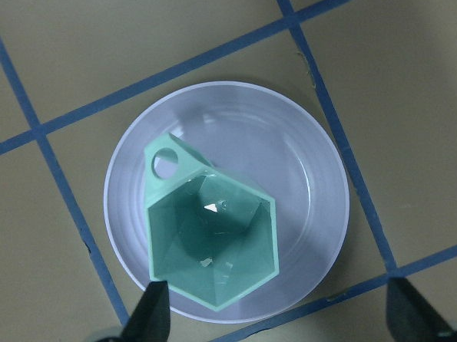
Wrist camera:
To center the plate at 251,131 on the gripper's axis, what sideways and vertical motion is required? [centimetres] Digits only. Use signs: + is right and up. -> [-1.0, 6.5]
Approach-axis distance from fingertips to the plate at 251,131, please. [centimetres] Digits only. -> 15.3
